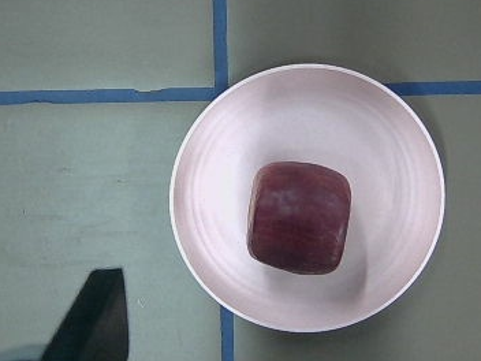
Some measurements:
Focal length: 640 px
Operator: I'm wondering whether the plate at (334, 118) is less wide than 44 cm. Yes or no?
Robot: yes
Operator: Can you tell how far the plate at (334, 118) is from the camera?
Robot: 46.5 cm
